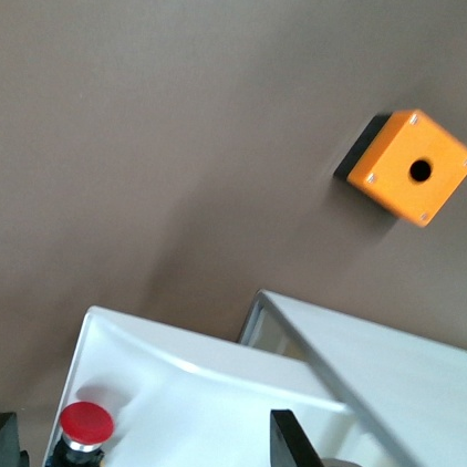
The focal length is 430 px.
Teleop check: in the wrist view, should I jog up or down to line up with the button at [78, 452], and how far?
=> Down by 83 mm
In which lateral direction, left or right, does the button at [78, 452] sit relative to the gripper?
=> Left
alignment move for the orange cube at [413, 166]?
=> Right by 227 mm, then up by 120 mm
